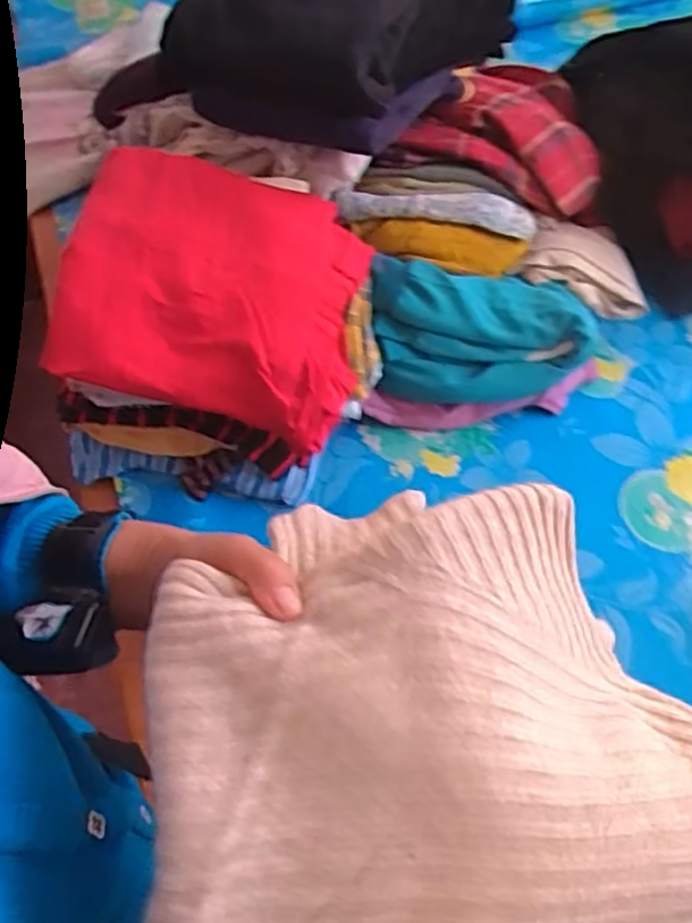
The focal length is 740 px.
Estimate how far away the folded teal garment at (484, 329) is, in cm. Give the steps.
Opposite edges: (371, 321), (598, 348)
Actual size ≈ 28.1 cm
Size in the image = √((598 − 371)² + (348 − 321)²) = 229 px
Depth = focal length × actual size ÷ size in the image = 740 × 28.1 ÷ 229 = 90.8 cm
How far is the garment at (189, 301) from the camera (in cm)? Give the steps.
Opposite edges: (59, 266), (365, 365)
Actual size ≈ 34.8 cm
Size in the image = √((365 − 59)² + (365 − 266)²) = 322 px
Depth = focal length × actual size ÷ size in the image = 740 × 34.8 ÷ 322 = 80.0 cm
